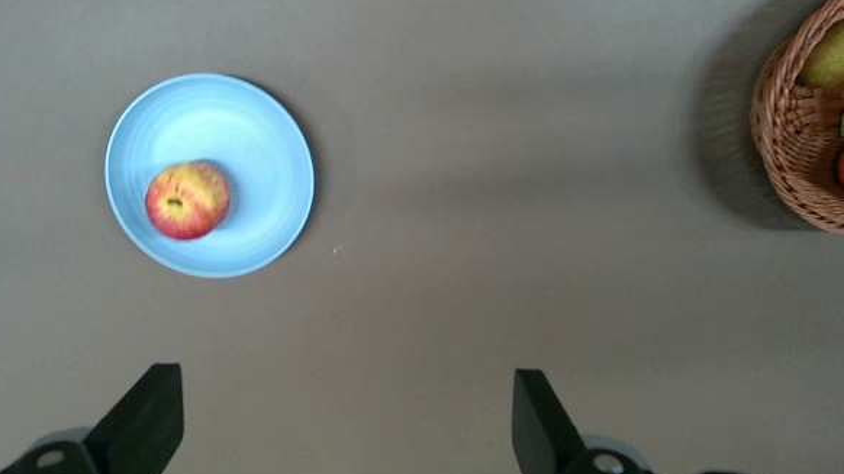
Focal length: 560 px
Is the plate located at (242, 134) less than 17 cm from where the fingers end?
A) Yes B) No
=> B
Horizontally speaking, is the apple right of the tool tip?
A) No B) Yes
=> A
Where along the depth axis is the apple, counting from the camera?
A) 49.8 cm B) 34.0 cm C) 23.2 cm
=> A
Vertically, in the tool's frame, how far is it from the tool tip's line to the apple?
A) up by 2.5 cm B) down by 2.5 cm
=> A
